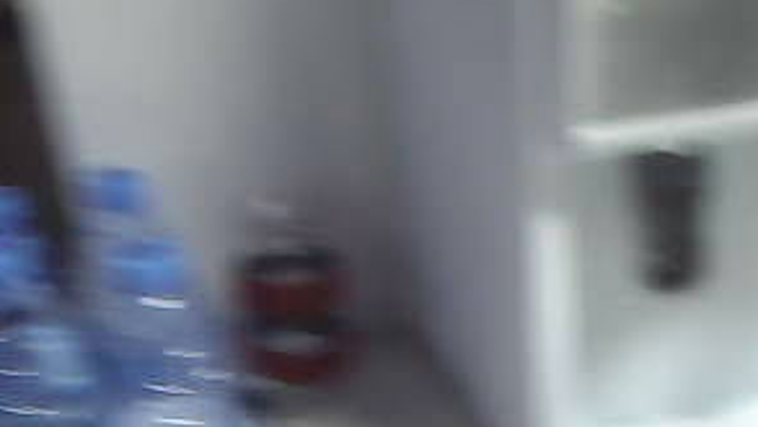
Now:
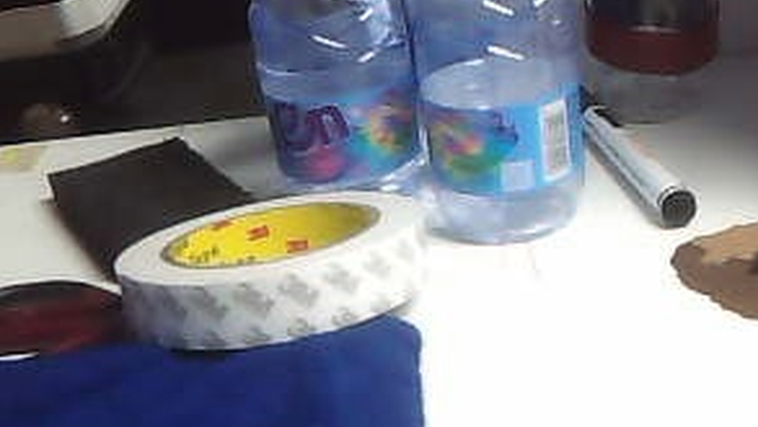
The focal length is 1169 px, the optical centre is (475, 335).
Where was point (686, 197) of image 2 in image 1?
out of view
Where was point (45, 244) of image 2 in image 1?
out of view
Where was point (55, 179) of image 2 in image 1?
out of view
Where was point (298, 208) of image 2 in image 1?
out of view
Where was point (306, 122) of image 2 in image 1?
out of view
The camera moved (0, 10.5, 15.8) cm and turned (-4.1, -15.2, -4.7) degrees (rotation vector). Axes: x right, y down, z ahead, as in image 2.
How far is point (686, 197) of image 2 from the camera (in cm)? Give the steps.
Match in image 1: out of view, so can't triangulate
Estimated depth ≈ 49.3 cm
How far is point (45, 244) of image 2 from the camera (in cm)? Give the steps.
Match in image 1: out of view, so can't triangulate
Estimated depth ≈ 54.9 cm
